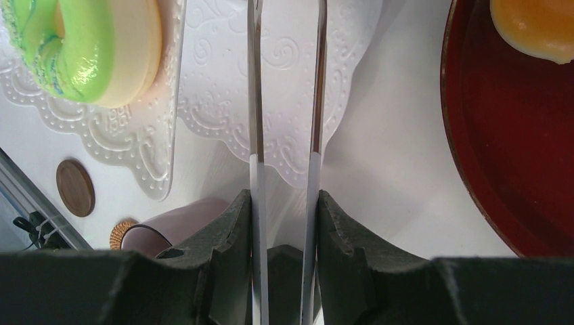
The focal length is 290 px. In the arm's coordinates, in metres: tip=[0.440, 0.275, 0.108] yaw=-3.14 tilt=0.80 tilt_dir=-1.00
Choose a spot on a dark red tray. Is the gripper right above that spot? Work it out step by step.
Dark red tray: pixel (507, 89)
Where the gripper would land: (345, 158)
Error right in the image: about 0.098 m
Error up in the image: about 0.054 m
Image right, in the arm's axes = (cos(yaw), sin(yaw)) = (cos(-3.14), sin(-3.14)) = (-1.000, -0.002)
Image up, in the arm's axes = (-sin(yaw), cos(yaw)) = (0.002, -1.000)
Move = error right * image right + error up * image up = 0.098 * (-1.000, -0.002) + 0.054 * (0.002, -1.000) = (-0.098, -0.054) m
New position = tip + move = (0.440, 0.275) + (-0.098, -0.054) = (0.342, 0.221) m
Length of the move = sqrt((-0.098)^2 + (-0.054)^2) = 0.112 m
Lined up (within 0.02 m)? 0.112 >= 0.02, so no
